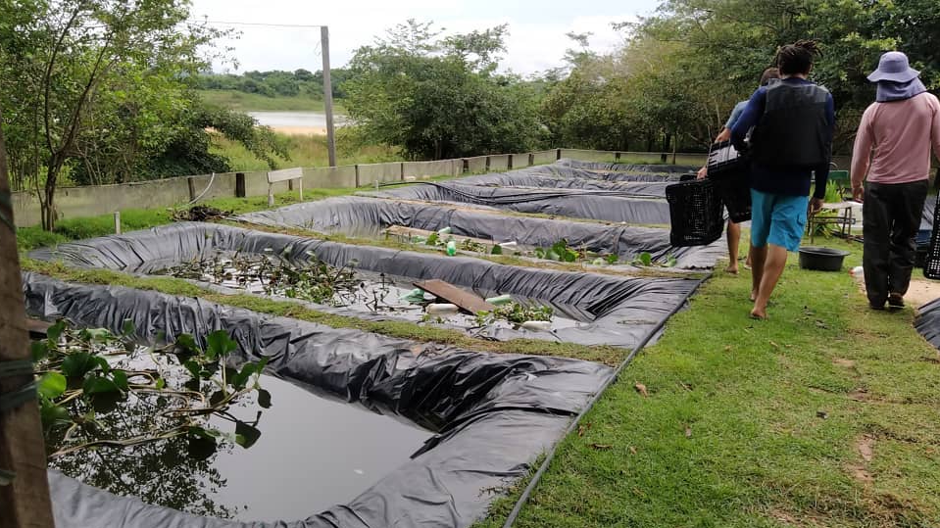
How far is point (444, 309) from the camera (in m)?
5.609
